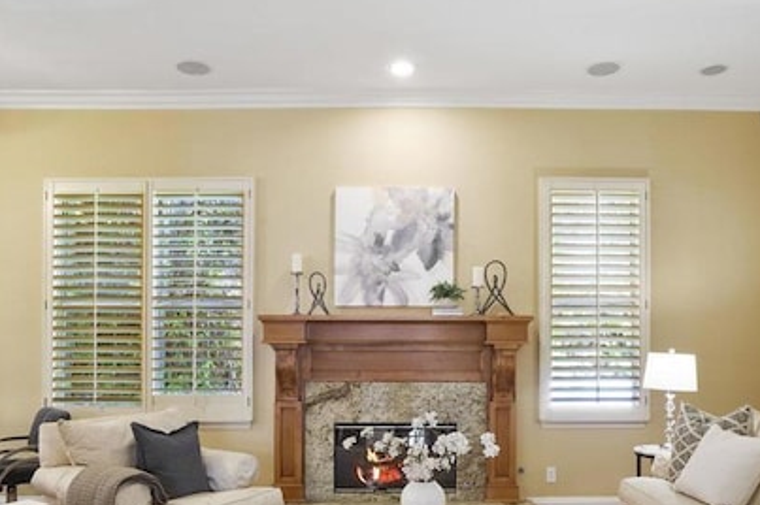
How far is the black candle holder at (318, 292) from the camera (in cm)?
494.1
